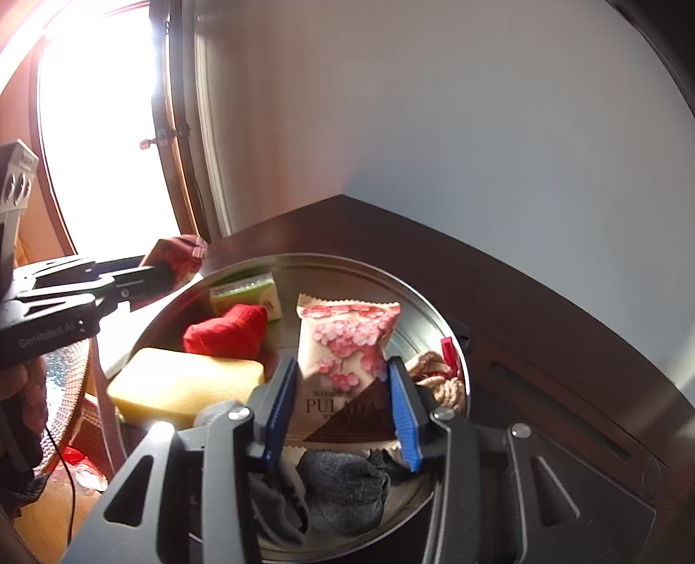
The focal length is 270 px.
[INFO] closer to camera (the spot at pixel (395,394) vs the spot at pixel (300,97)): The spot at pixel (395,394)
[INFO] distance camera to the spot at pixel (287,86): 54.8 cm
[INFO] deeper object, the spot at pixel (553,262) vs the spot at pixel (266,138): The spot at pixel (266,138)
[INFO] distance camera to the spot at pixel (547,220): 30.0 cm
